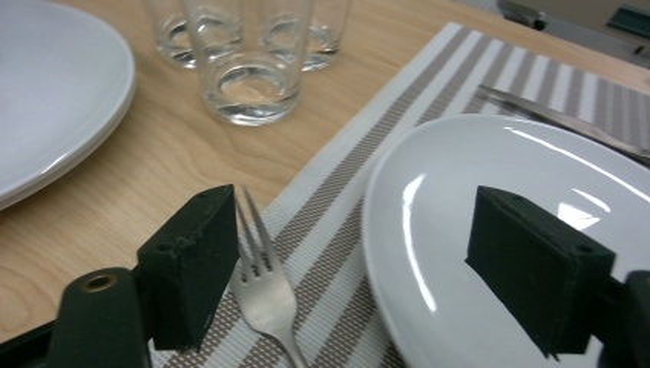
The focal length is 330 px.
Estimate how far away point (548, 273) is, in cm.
6.9
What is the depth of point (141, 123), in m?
0.199
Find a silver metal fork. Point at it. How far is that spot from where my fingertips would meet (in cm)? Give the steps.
Where the fingertips would meet: at (350, 209), depth ≈ 11.2 cm
Silver metal fork: at (264, 295), depth ≈ 14.2 cm
Ahead = object depth - fingertip depth = 14.2 - 11.2 = 3.0 cm
Right of the fingertips ≈ -3.4 cm
Down from the fingertips ≈ 3.9 cm
Straight-line distance = sqrt(ahead^2 + right^2 + down^2) = sqrt(3.0^2 + (-3.4)^2 + 3.9^2) = 6.0 cm
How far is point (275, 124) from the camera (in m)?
0.212
